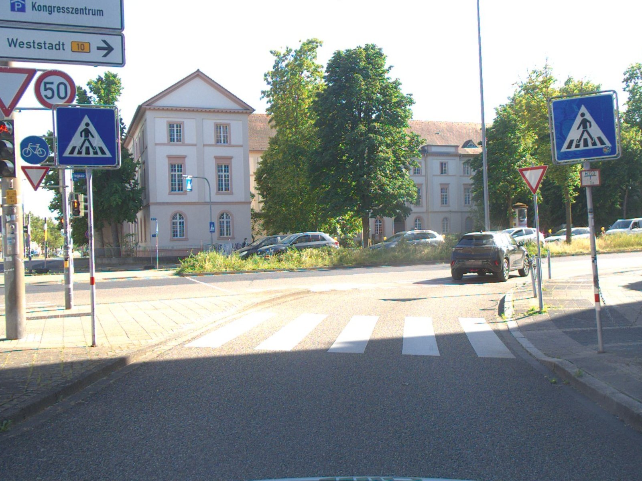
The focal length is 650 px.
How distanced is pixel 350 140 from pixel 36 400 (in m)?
45.2

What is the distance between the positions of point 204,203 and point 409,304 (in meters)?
44.4

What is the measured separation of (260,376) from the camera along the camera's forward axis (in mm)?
7153

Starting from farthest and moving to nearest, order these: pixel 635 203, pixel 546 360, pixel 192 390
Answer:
pixel 635 203
pixel 546 360
pixel 192 390

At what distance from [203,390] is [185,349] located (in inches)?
94.2

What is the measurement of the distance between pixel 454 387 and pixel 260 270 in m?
20.5

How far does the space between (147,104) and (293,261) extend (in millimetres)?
32200

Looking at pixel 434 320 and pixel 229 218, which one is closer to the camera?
pixel 434 320

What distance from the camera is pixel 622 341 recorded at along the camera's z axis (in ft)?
29.0

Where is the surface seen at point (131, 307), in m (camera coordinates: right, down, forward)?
(-4.19, 1.42, 14.47)

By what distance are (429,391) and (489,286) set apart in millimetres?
13077

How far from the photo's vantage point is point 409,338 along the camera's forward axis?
994 cm

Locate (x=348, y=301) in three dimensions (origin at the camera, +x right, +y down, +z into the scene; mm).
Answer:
(629, 1350, 14968)

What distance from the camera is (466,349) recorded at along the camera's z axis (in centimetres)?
893

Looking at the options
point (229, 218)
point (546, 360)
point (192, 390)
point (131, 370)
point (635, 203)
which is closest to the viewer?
point (192, 390)

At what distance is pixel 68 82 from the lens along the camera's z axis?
32.1 feet

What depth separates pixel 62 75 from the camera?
389 inches

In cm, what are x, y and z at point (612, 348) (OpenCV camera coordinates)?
(375, 132, 823)

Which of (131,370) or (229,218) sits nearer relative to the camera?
(131,370)

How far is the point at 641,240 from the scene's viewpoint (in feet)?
126

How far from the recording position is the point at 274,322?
11.5 m

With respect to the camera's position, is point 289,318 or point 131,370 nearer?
point 131,370

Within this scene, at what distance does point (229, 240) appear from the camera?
189 ft
